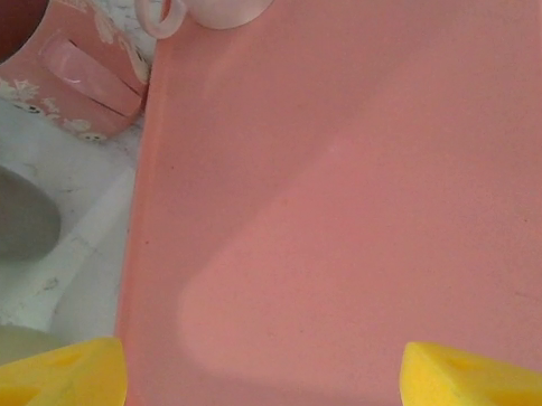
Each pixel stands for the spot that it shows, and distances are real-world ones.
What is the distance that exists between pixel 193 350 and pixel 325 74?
204 mm

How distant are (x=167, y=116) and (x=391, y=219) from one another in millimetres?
176

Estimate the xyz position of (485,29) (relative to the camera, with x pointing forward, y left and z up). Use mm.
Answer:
(281, -137, 111)

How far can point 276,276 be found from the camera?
28.2 cm

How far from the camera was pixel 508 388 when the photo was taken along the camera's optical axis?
0.071 meters

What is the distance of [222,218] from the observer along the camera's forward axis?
29.8 centimetres

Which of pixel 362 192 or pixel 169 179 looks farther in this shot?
pixel 169 179

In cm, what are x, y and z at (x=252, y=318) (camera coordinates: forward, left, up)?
(28.0, 1.2, -7.3)

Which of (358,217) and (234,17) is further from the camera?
(234,17)

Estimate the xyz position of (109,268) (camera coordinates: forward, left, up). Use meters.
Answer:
(0.314, 0.116, -0.047)

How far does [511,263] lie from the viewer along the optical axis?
9.89 inches

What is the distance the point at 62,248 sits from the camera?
12.86 inches

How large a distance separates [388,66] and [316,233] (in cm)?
12.1

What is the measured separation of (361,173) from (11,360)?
231 mm

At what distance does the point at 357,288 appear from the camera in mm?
269

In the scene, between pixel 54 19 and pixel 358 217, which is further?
pixel 358 217

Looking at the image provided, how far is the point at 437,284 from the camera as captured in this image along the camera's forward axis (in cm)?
25.8

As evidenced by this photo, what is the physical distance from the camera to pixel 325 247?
278 millimetres

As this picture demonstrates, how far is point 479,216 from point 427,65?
103mm

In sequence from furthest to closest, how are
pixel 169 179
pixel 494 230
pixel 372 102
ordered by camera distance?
pixel 169 179 > pixel 372 102 > pixel 494 230

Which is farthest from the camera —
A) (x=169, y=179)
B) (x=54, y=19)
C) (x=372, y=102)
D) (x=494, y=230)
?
(x=169, y=179)

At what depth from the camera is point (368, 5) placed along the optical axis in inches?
11.97

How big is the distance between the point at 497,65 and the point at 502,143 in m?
0.051
